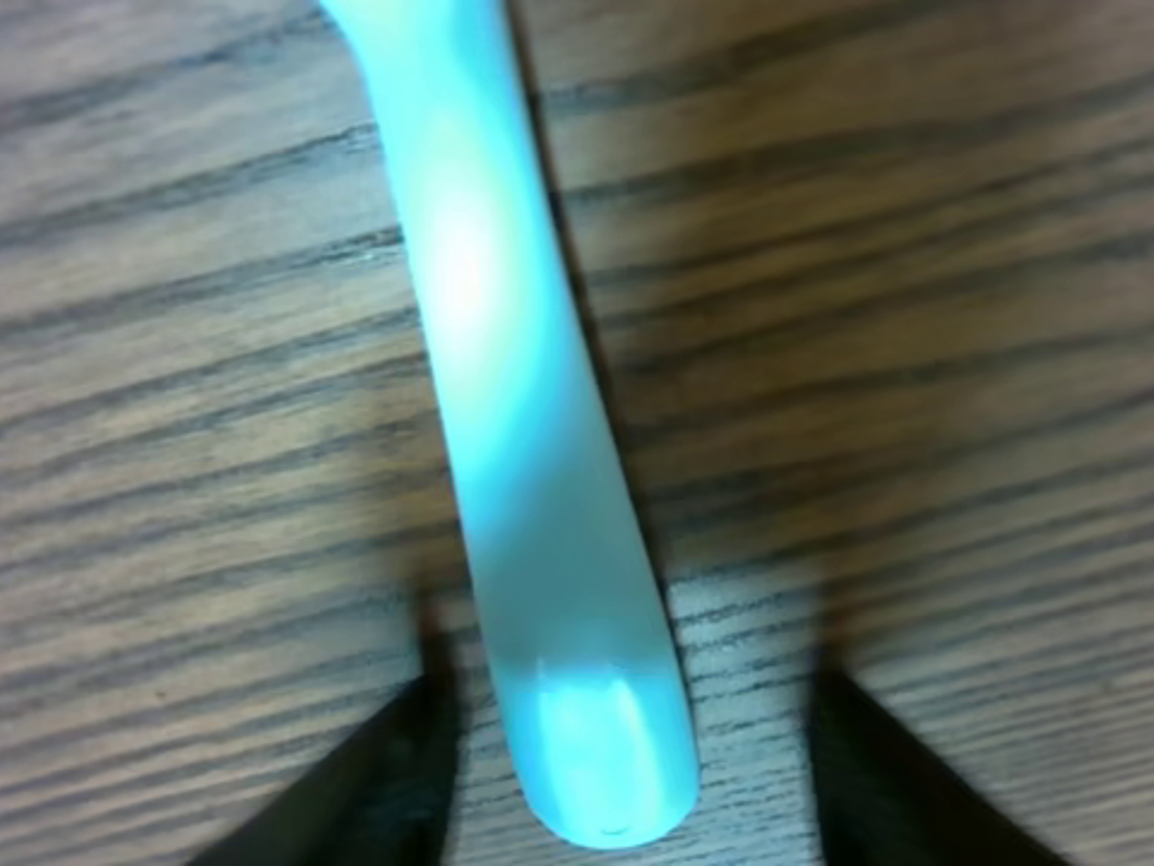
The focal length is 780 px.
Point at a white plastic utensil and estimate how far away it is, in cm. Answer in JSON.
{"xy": [570, 614], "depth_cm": 8.0}
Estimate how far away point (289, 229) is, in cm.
7.0
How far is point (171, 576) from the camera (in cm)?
8.7
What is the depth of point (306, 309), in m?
0.073
